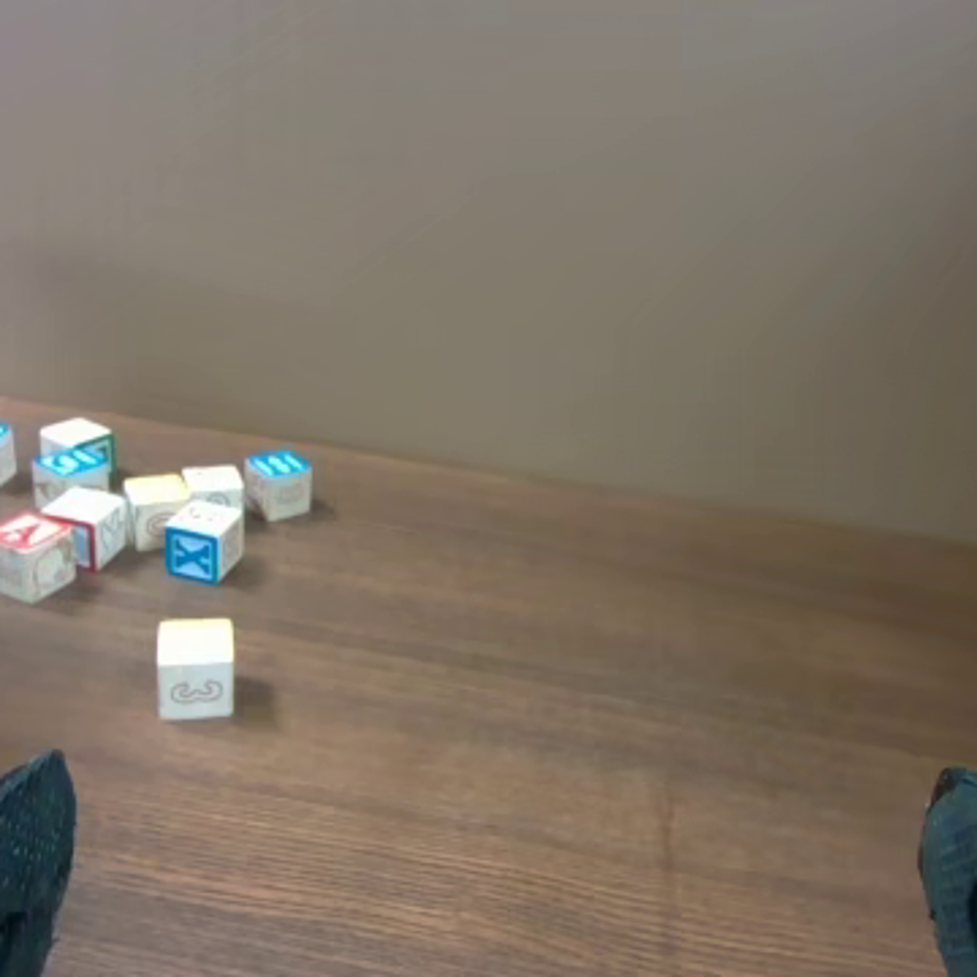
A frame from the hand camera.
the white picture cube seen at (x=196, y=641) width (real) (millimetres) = 29
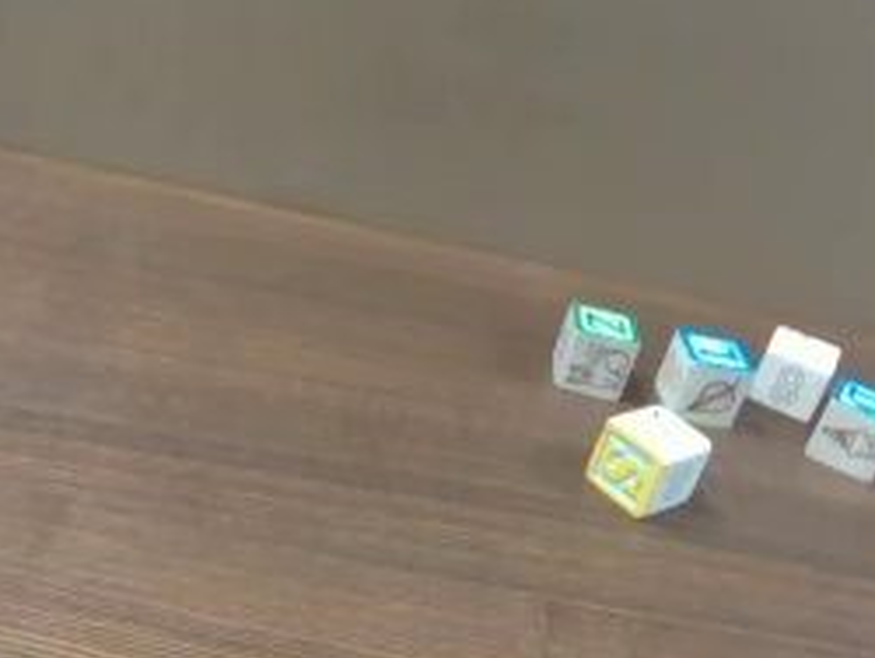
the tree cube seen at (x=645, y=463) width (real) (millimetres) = 41
